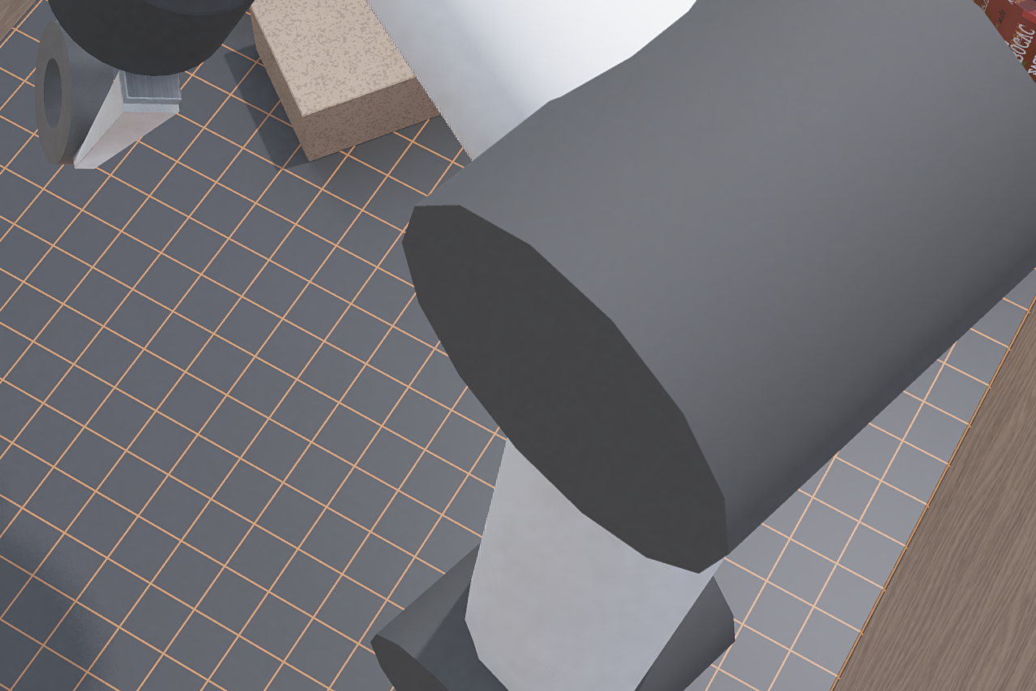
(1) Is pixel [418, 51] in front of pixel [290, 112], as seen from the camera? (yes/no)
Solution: yes
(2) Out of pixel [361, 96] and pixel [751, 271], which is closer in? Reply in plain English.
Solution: Pixel [751, 271], I think.
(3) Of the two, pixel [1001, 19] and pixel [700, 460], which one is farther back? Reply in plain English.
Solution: My answer is pixel [1001, 19].
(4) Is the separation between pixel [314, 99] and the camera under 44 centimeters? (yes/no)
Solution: no
